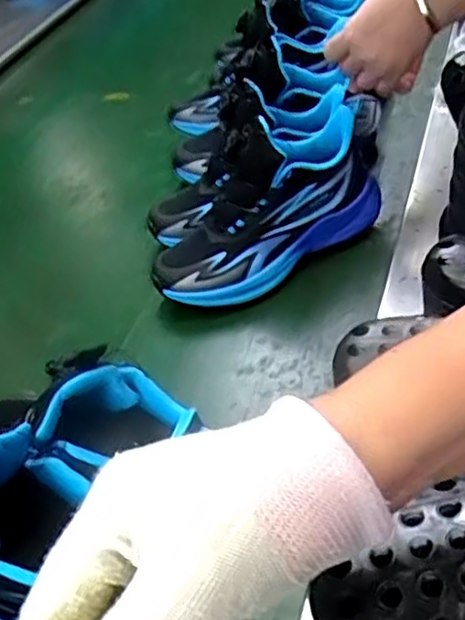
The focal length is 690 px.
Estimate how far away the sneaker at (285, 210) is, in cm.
67.8
